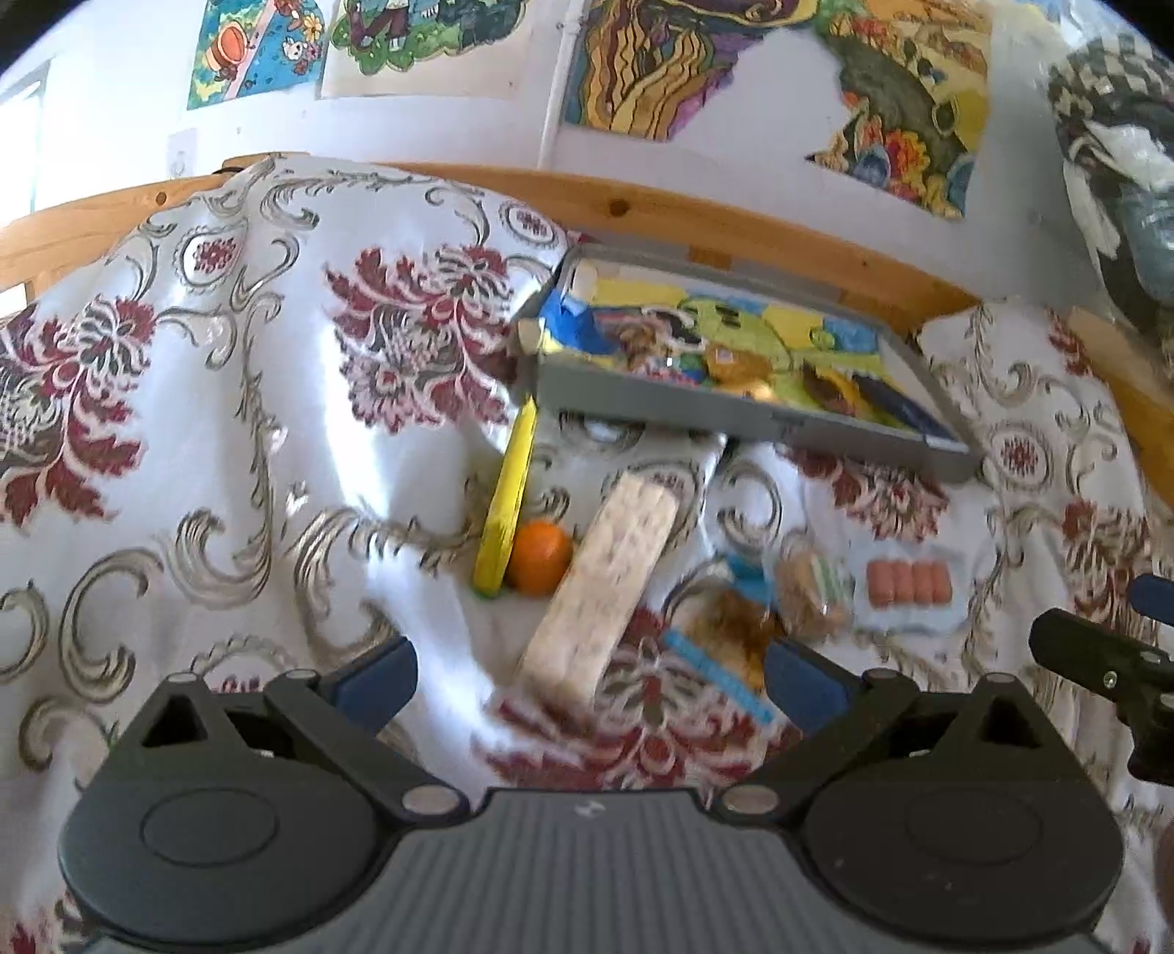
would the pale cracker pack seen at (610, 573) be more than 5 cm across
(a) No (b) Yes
(a)

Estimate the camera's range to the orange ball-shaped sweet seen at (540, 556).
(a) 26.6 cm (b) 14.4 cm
(a)

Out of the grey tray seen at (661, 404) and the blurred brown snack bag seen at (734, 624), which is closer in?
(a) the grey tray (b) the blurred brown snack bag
(b)

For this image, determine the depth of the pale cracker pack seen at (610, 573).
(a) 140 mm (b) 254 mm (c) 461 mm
(b)

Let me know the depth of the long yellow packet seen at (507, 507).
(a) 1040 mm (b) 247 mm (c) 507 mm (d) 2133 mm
(b)

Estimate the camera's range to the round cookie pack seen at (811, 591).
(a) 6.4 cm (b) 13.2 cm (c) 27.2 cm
(c)

